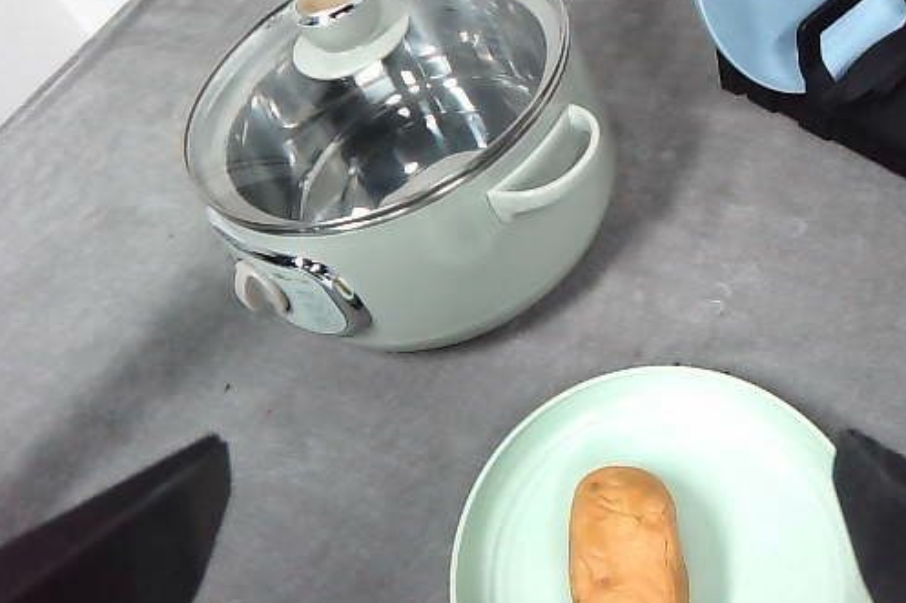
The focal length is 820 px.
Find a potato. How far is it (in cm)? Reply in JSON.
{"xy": [629, 567], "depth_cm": 35.7}
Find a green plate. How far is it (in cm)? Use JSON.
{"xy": [516, 558], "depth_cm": 41.9}
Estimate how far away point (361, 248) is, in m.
0.43
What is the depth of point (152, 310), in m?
0.62
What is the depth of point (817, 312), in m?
0.47
